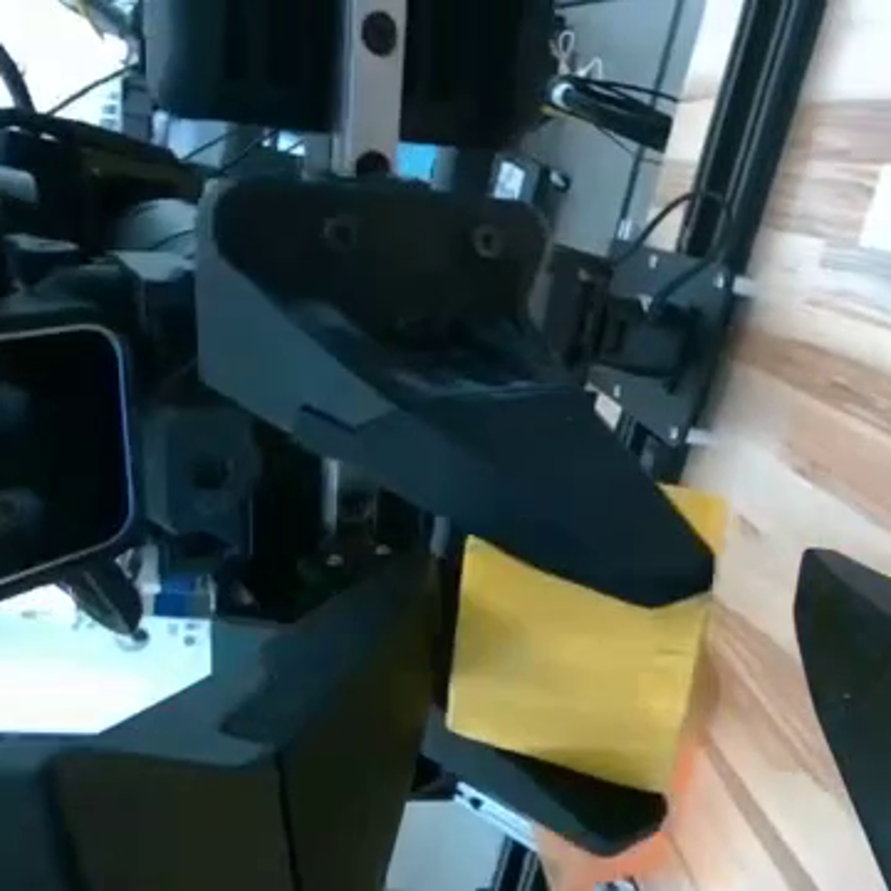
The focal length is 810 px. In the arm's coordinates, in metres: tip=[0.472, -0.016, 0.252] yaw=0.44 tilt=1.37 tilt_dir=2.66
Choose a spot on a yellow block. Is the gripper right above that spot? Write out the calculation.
Yellow block: pixel (572, 657)
Spot straight below the gripper: (623, 589)
Offset right in the image ~ 0.002 m
Offset up in the image ~ -0.011 m
Image right, in the arm's axes = (cos(yaw), sin(yaw)) = (cos(0.44), sin(0.44)) = (0.905, 0.426)
Image up, in the arm's axes = (-sin(yaw), cos(yaw)) = (-0.426, 0.905)
Move = offset right * image right + offset up * image up = 0.002 * (0.905, 0.426) + (-0.011) * (-0.426, 0.905) = (0.006, -0.009) m
New position = tip + move = (0.472, -0.016) + (0.006, -0.009) = (0.478, -0.025) m
Length of the move = sqrt(0.006**2 + (-0.009)**2) = 0.011 m
Lined up (within 0.02 m)? 0.011 < 0.02, so yes
